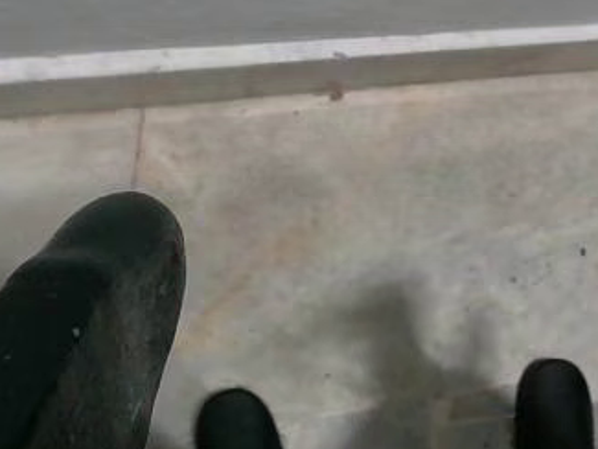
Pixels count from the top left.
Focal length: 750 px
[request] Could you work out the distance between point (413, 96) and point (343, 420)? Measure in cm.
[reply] 30.4 centimeters
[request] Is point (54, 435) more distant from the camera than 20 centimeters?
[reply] No
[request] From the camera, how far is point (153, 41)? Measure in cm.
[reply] 57.4 centimeters
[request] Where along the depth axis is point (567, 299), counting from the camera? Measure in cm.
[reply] 69.6 centimeters
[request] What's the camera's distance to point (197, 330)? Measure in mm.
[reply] 652 millimeters
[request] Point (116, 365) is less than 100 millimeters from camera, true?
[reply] Yes
